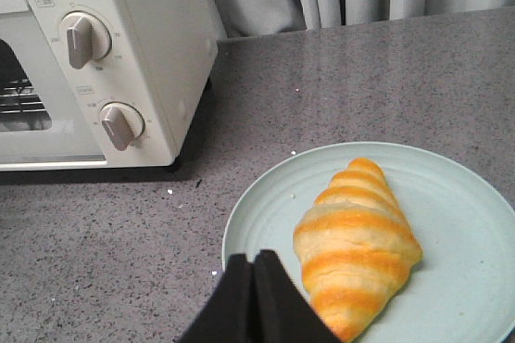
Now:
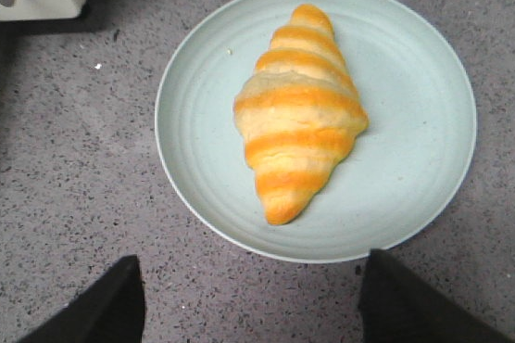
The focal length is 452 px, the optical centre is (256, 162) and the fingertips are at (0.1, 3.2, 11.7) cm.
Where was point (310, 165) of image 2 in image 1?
[365, 284]
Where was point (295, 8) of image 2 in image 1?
[351, 161]
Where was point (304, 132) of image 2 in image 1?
[357, 252]
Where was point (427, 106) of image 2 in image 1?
[482, 246]
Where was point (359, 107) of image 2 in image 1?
[412, 236]
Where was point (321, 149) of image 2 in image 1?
[375, 271]
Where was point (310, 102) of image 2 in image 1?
[363, 224]
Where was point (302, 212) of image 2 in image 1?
[359, 339]
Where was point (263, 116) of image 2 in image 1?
[319, 238]
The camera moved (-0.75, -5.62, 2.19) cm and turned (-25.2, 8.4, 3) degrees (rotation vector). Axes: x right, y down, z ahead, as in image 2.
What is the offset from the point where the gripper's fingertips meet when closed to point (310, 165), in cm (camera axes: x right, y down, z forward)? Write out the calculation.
Match in image 1: (365, 284)
Lens distortion: small
With the camera's turn undone = (365, 284) rotated by (25.2, -8.4, -3) degrees = (295, 77)
Shift in y = 77 - 165 = -88 px
Pixels from centre = 77 - 162 = -85 px
Depth = (focal length * move down - pixels from centre * move ahead) / shift = (452 * (-5.62) - (-85) * 2.19) / (-88) = (-2540.24 - (-186.15)) / (-88) = -2354.09 / (-88) = 26.8 cm
Right of the camera = (x - centre x) * depth / focal length = (310 - 256) * 26.8 / 452 = 3.2 cm
Down from the camera = (y - centre y) * depth / focal length = (165 - 162) * 26.8 / 452 = 0.2 cm
Offset = (right, down, depth) - fingertips = (3.2, 0.2, 26.8) - (0.1, 3.2, 11.7) = (3.1, -3.0, 15.1) cm
Between the fingers? no
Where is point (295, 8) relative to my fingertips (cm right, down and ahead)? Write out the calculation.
Match in image 1: (351, 161)
Lens distortion: small
With the camera's turn undone = (351, 161) rotated by (25.2, -8.4, -3) degrees = (283, -54)
Shift in y = -54 - 8 = -62 px
Pixels from centre = -54 - 162 = -216 px
Depth = (focal length * move down - pixels from centre * move ahead) / shift = (452 * (-5.62) - (-216) * 2.19) / (-62) = (-2540.24 - (-473.04)) / (-62) = -2067.2 / (-62) = 33.3 cm
Right of the camera = (x - centre x) * depth / focal length = (295 - 256) * 33.3 / 452 = 2.9 cm
Down from the camera = (y - centre y) * depth / focal length = (8 - 162) * 33.3 / 452 = -11.3 cm
Offset = (right, down, depth) - fingertips = (2.9, -11.3, 33.3) - (0.1, 3.2, 11.7) = (2.8, -14.5, 21.6) cm
Between the fingers? no
